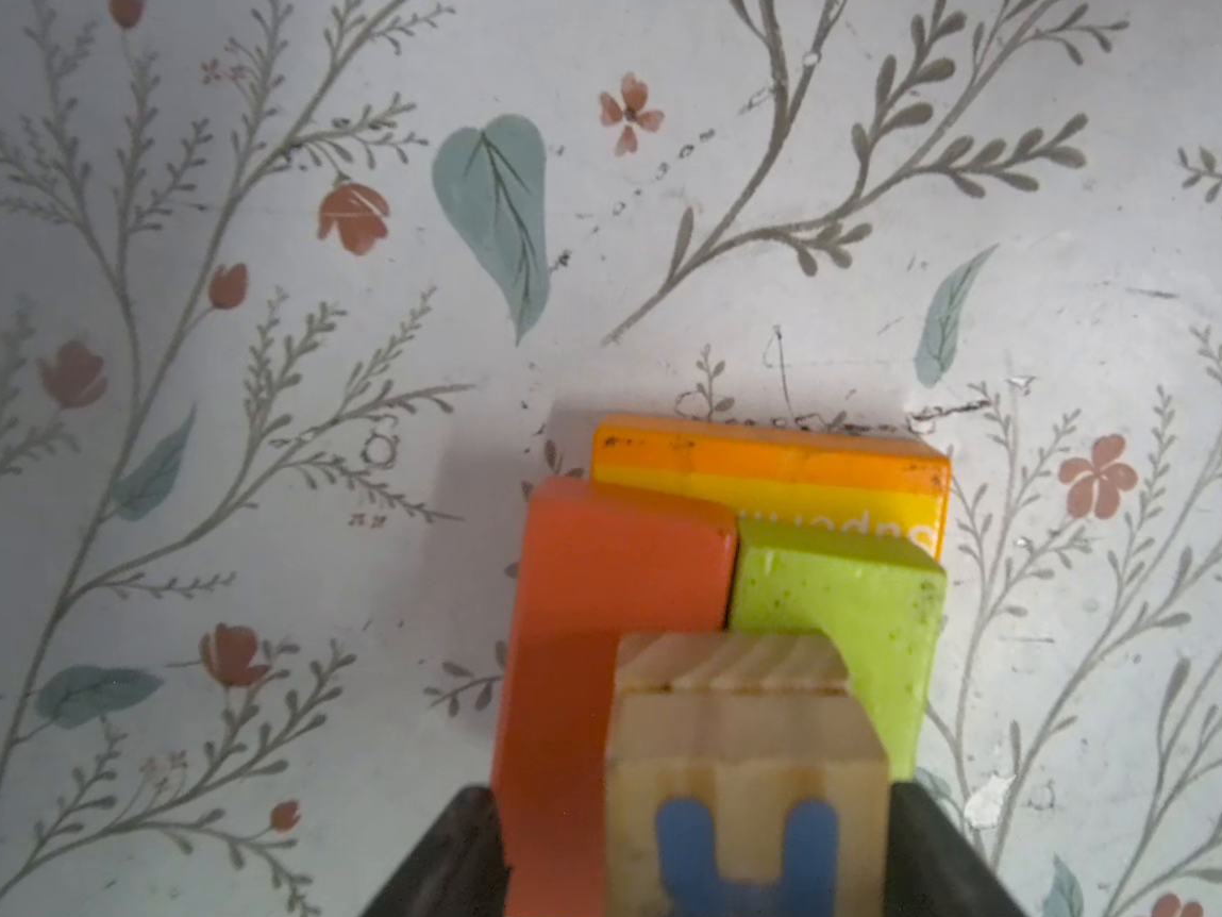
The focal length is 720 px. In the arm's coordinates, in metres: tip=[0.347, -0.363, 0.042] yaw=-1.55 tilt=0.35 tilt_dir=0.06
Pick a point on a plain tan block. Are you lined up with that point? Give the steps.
Plain tan block: pixel (749, 755)
Where the gripper would land: (692, 833)
Error right in the image ≈ 0.006 m
Error up in the image ≈ 0.020 m
Image right, in the arm's axes = (cos(yaw), sin(yaw)) = (cos(-1.55), sin(-1.55)) = (0.021, -1.000)
Image up, in the arm's axes = (-sin(yaw), cos(yaw)) = (1.000, 0.021)
Move = error right × image right + error up × image up = 0.006 × (0.021, -1.000) + 0.020 × (1.000, 0.021) = (0.020, -0.006) m
Goal = tip + move = (0.347, -0.363) + (0.020, -0.006) = (0.367, -0.369) m
Length of the move = √(0.020² + (-0.006)²) = 0.021 m
Lined up (within 0.02 m)? 0.021 ≥ 0.02, so no
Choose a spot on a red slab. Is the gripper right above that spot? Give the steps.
Red slab: pixel (628, 561)
Where the gripper would land: (692, 833)
Error right in the image ≈ -0.009 m
Error up in the image ≈ 0.031 m
Image right, in the arm's axes = (cos(yaw), sin(yaw)) = (cos(-1.55), sin(-1.55)) = (0.021, -1.000)
Image up, in the arm's axes = (-sin(yaw), cos(yaw)) = (1.000, 0.021)
Move = error right × image right + error up × image up = -0.009 × (0.021, -1.000) + 0.031 × (1.000, 0.021) = (0.031, 0.010) m
Goal = tip + move = (0.347, -0.363) + (0.031, 0.010) = (0.378, -0.353) m
Length of the move = √(0.031² + 0.010²) = 0.033 m
Lined up (within 0.02 m)? 0.033 ≥ 0.02, so no
